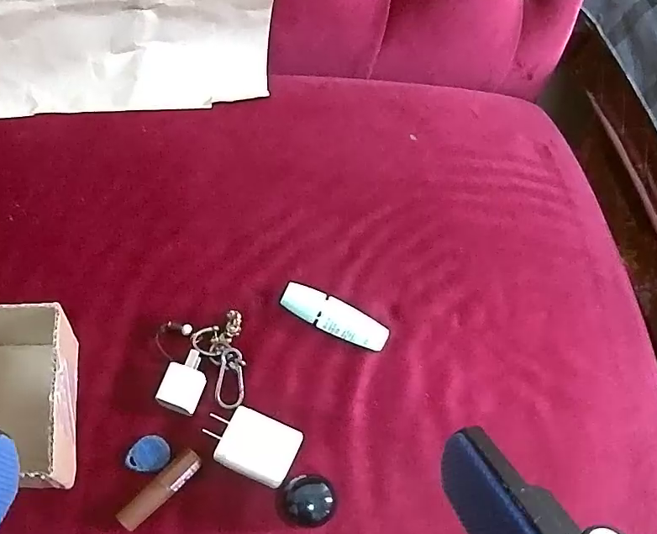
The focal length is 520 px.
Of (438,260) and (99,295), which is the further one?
(438,260)

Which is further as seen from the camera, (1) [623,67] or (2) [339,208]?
(1) [623,67]

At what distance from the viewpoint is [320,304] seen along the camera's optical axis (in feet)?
1.323

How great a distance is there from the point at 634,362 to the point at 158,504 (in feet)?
1.581

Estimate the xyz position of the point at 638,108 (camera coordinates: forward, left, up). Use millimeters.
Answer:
(681, -499, 244)

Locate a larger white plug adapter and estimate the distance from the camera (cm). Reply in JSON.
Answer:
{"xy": [258, 444], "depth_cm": 33.7}

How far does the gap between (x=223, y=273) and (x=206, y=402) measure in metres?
0.109

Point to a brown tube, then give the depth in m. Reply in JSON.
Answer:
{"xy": [157, 490], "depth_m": 0.316}

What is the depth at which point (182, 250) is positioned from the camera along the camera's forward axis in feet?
1.387

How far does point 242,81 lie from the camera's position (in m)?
0.527

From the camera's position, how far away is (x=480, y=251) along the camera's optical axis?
492mm

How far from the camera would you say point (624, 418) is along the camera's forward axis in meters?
0.445

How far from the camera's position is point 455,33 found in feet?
1.878

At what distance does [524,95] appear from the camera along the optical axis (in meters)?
0.669

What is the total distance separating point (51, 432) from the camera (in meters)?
0.264

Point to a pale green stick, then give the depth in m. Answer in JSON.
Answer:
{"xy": [333, 315], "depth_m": 0.402}

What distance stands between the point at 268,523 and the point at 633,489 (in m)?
0.356

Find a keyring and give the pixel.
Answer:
(182, 385)

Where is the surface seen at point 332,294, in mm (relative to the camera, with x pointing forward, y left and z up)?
(433, -3, -23)

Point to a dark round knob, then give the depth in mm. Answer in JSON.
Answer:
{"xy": [307, 500], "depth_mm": 315}

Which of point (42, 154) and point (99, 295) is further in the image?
point (42, 154)

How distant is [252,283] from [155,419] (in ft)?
0.447
